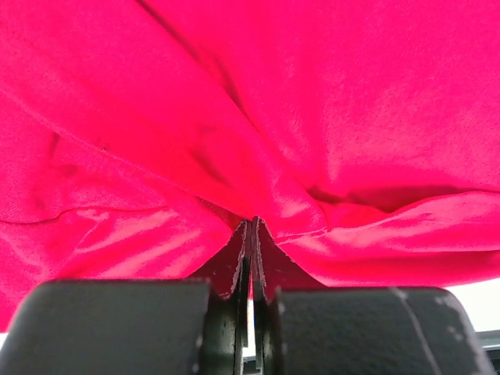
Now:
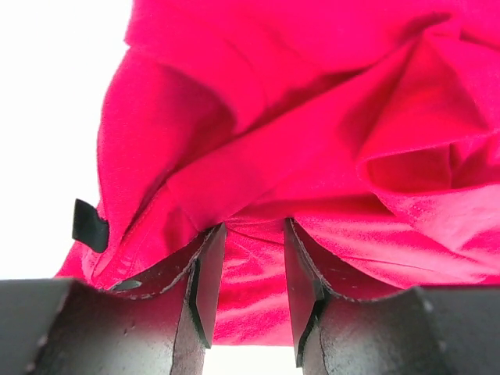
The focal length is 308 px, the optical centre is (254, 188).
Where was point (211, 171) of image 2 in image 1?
out of view
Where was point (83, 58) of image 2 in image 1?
out of view
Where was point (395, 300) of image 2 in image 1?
on the gripper
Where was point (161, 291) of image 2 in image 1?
on the gripper
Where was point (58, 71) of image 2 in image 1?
out of view
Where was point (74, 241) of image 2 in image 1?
out of view
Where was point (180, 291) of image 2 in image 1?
on the gripper
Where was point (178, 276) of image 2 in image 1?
on the gripper
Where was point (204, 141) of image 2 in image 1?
out of view
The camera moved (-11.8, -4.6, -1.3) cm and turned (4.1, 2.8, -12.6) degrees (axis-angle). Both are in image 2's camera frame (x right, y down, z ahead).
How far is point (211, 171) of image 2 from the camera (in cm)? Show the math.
Same point in image 1: out of view, so can't triangulate
Depth by eye ~ 12.8 cm
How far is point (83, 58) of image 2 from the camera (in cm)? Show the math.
Same point in image 1: out of view, so can't triangulate
Depth by eye ~ 10.7 cm
